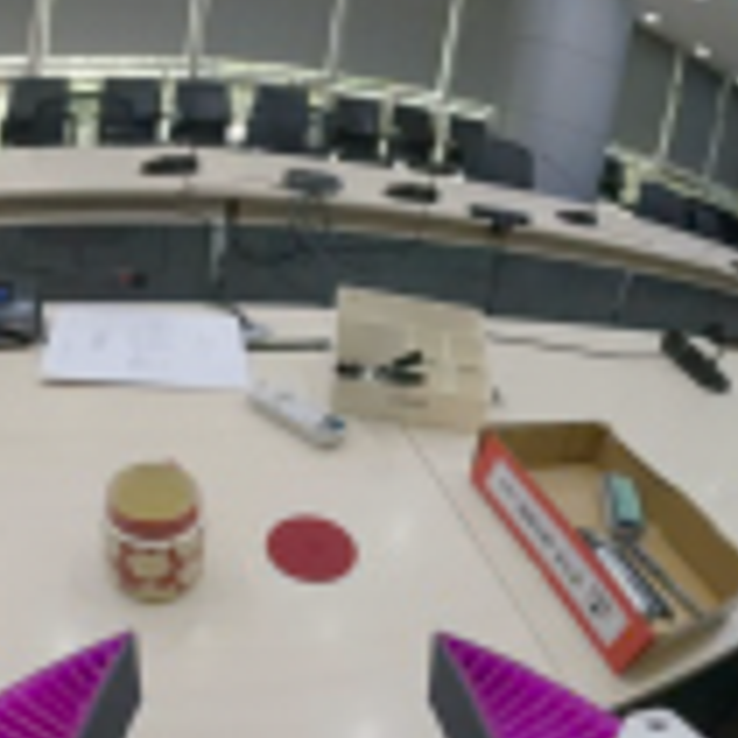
How far does the red coaster at x=312, y=551 lie from the point of view of this shot? Tell me briefly.
=> 58cm.
How far does the lidded jar at x=158, y=530 lie from the point of view of this shot? Tell me briefly.
=> 45cm.
How far does the surface at x=481, y=87 lie from the point of view of this shot? Tell me briefly.
=> 625cm.
How far does the surface at x=193, y=200 lie from the point of view of this shot? Tell me briefly.
=> 191cm.
How far does the surface at x=369, y=10 lie from the point of view of this shot? Tell me briefly.
=> 522cm.
How far does the surface at x=270, y=17 lie from the point of view of this shot? Tell me briefly.
=> 482cm.
What's the z-distance of the surface at x=453, y=467 from the camera? Tell me briefly.
=> 76cm from the camera.
